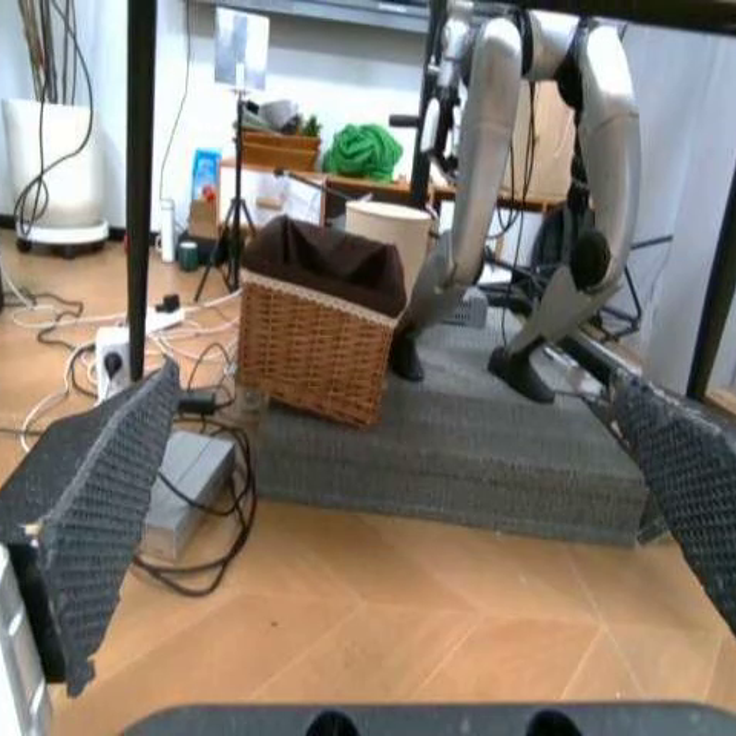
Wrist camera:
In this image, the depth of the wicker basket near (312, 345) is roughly 966 mm.
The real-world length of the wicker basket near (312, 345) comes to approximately 288 mm.
